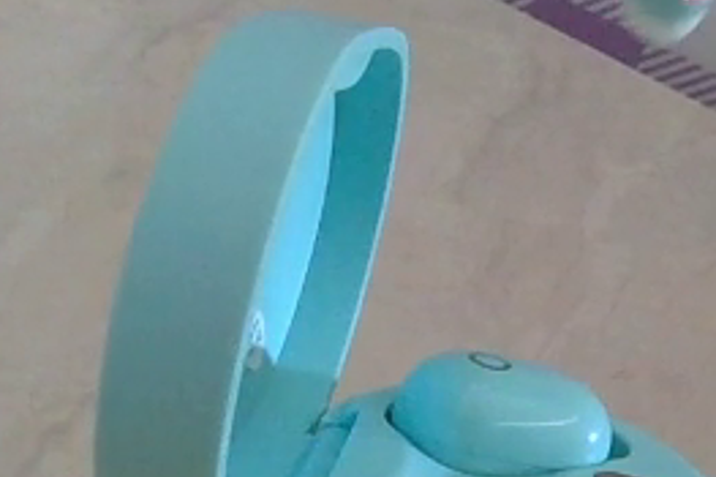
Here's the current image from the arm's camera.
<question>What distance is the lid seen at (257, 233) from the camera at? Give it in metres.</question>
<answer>0.067 m</answer>
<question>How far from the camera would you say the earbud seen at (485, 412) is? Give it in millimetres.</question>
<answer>95 mm</answer>
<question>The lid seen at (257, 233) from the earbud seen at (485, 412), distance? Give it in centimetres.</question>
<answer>3.4 cm</answer>
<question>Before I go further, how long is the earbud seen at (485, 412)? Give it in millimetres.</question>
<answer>20 mm</answer>
